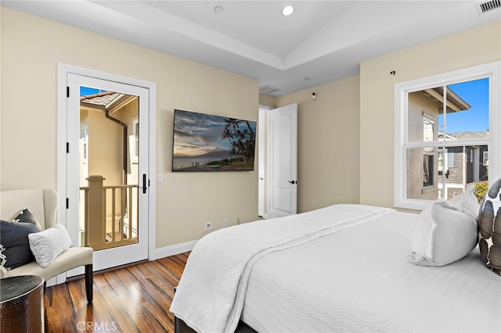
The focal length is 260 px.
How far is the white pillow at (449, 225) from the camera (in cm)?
106.9
